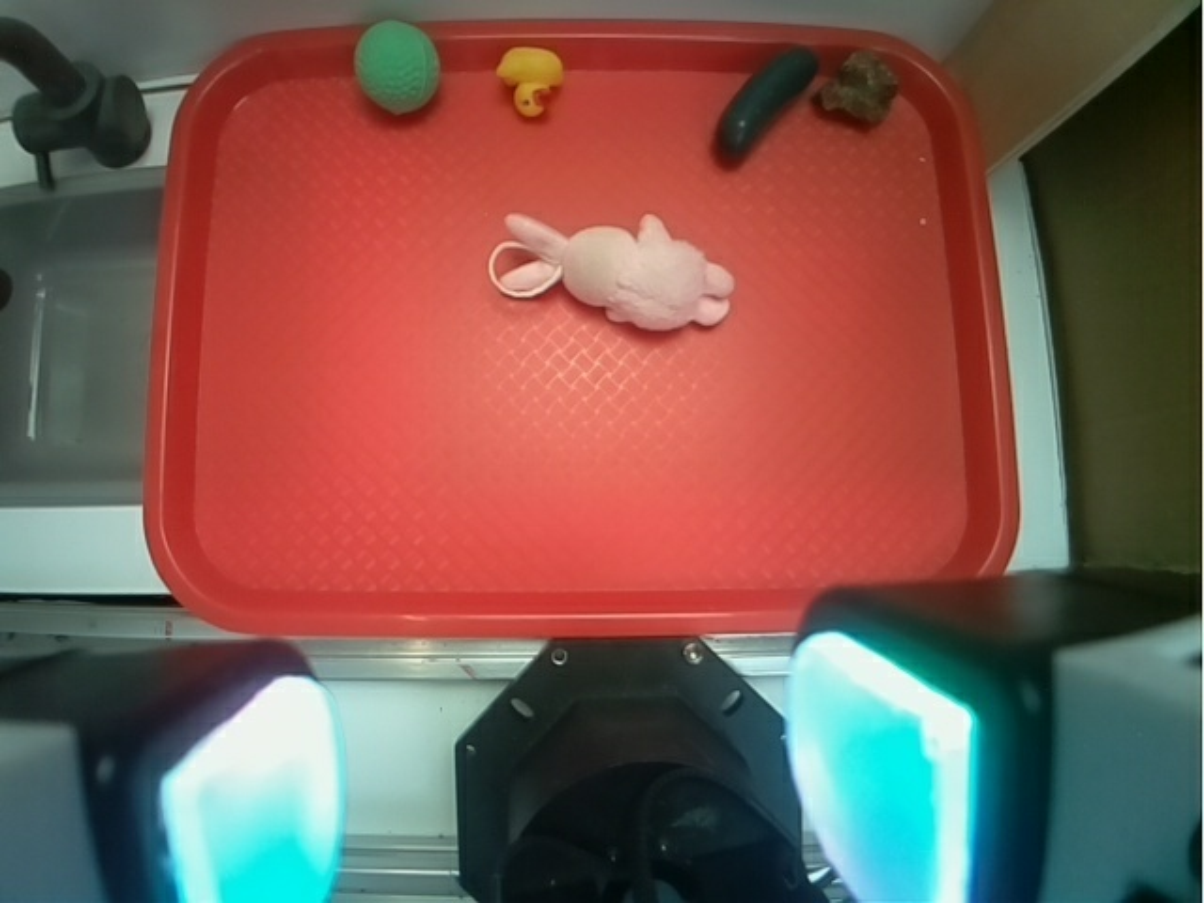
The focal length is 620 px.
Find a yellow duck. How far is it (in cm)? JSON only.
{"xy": [531, 78], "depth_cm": 30.2}
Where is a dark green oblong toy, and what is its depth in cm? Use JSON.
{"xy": [762, 106], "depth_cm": 29.6}
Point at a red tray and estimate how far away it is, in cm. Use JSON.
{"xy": [567, 606], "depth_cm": 28.2}
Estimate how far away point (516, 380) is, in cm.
30.0
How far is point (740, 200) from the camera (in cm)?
31.1
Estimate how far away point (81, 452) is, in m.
0.296
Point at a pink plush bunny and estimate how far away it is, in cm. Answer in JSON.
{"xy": [621, 273], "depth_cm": 27.2}
